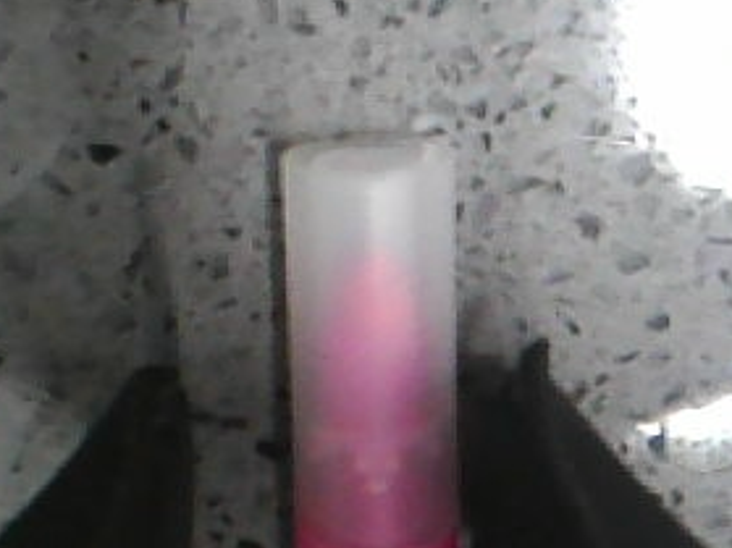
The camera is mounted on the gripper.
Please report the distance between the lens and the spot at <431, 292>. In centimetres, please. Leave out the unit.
11.5

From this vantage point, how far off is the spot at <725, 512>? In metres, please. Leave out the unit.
0.136

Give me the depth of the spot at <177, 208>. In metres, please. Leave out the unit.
0.127

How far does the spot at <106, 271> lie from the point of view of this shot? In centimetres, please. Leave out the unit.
12.9

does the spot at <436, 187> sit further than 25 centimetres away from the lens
No

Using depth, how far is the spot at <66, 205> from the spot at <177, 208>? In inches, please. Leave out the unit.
0.4

